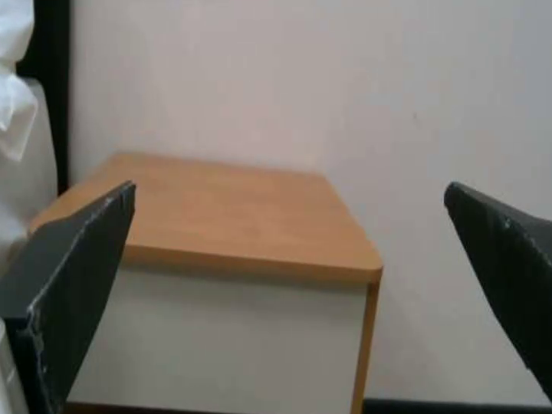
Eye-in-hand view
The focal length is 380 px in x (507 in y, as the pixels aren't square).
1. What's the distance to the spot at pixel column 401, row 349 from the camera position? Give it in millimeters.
The depth is 843 mm.
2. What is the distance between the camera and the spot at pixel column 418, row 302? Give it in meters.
Somewhere near 0.819 m.
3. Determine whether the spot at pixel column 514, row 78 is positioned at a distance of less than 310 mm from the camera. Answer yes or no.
No.
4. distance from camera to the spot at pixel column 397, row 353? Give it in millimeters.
844 mm.
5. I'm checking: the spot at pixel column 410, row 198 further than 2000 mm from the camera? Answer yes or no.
No.
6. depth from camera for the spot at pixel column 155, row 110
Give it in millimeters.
It's about 671 mm away.
